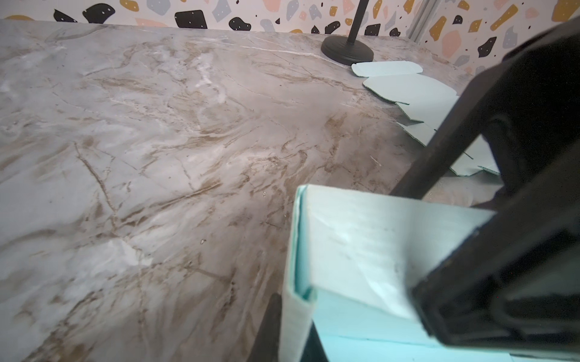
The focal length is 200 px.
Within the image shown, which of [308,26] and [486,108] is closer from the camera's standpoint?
[486,108]

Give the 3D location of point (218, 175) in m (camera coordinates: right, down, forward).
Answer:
(-0.064, -0.013, 0.193)

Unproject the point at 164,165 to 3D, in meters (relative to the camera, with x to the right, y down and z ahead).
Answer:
(-0.113, -0.022, 0.189)

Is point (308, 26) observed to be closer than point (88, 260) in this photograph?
No

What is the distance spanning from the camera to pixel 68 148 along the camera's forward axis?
0.183 m

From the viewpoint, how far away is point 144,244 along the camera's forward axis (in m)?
0.146

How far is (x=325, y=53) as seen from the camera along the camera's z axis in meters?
0.424

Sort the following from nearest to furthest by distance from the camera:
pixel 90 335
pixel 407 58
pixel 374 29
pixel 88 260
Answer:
pixel 90 335 < pixel 88 260 < pixel 407 58 < pixel 374 29

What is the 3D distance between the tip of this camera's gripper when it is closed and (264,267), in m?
0.058

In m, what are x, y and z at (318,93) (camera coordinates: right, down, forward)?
(0.050, -0.143, 0.322)

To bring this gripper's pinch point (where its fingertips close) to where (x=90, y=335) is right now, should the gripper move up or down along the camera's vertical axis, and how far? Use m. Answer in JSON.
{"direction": "down", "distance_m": 0.024}

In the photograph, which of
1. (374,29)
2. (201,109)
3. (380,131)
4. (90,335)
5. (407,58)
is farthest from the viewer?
(374,29)

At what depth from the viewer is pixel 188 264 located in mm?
143

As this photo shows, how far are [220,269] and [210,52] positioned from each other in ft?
1.133

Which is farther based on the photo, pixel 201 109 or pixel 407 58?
pixel 407 58

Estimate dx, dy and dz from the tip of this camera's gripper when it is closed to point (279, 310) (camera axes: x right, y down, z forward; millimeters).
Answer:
(-2, -6, -12)

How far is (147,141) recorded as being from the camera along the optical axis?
20.3 centimetres

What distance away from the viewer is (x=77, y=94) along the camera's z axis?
0.744 ft

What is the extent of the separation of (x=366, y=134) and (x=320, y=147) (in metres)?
0.079

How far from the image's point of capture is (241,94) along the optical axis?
0.930 feet

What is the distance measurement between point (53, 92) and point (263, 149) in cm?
23.6

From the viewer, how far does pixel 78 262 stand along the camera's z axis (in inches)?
5.21

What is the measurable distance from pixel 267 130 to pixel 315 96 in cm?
11.8

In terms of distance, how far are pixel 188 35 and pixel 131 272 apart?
0.402 metres

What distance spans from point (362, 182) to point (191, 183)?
0.171 metres

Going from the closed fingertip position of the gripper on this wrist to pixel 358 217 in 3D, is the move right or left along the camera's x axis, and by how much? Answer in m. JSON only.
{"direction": "right", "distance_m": 0.023}

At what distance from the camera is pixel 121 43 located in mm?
312
